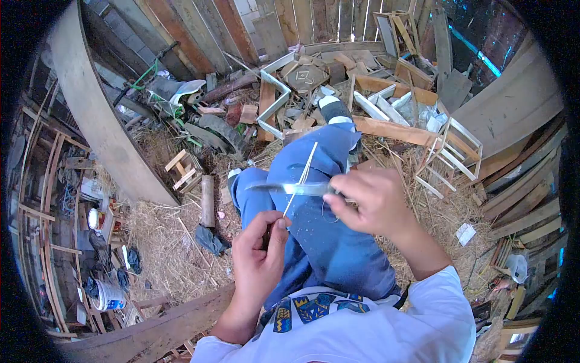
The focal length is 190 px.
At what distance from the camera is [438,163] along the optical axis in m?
0.813

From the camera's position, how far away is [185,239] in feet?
3.359

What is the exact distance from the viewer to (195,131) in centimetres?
101.4

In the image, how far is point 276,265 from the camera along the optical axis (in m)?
0.220

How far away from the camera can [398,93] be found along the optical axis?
0.967 m

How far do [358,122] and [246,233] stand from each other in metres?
0.866

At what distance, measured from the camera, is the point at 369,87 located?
1.005 meters

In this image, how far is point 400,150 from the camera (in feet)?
2.837

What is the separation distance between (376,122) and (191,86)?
0.879 m

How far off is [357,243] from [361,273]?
0.218ft

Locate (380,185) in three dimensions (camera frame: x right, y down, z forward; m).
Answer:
(0.111, 0.001, 0.211)

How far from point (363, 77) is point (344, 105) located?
1.589 feet

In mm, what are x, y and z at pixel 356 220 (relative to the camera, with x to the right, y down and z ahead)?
(88, 50, 238)

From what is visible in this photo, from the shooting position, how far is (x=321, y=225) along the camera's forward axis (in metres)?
0.313

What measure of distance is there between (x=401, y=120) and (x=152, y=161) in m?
1.607

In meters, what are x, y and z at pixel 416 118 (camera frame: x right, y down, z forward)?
(0.792, -0.413, 0.922)

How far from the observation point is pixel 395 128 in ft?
2.717
